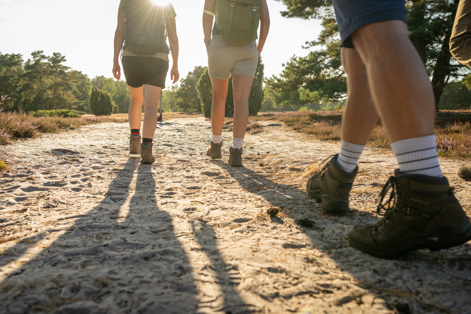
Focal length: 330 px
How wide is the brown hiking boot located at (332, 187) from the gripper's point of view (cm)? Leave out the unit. 11.7
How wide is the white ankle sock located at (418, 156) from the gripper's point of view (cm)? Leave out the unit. 8.9
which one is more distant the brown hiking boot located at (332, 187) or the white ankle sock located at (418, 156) brown hiking boot
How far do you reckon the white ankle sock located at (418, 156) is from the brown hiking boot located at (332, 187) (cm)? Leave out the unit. 21.8
